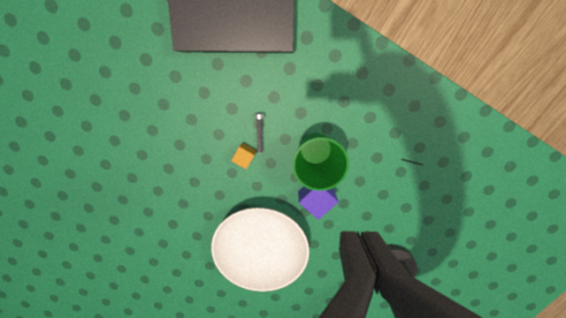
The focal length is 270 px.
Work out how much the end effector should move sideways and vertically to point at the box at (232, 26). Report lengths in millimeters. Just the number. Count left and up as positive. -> [+102, +133]
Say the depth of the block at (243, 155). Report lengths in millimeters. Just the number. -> 415
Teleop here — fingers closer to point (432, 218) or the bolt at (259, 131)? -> bolt at (259, 131)
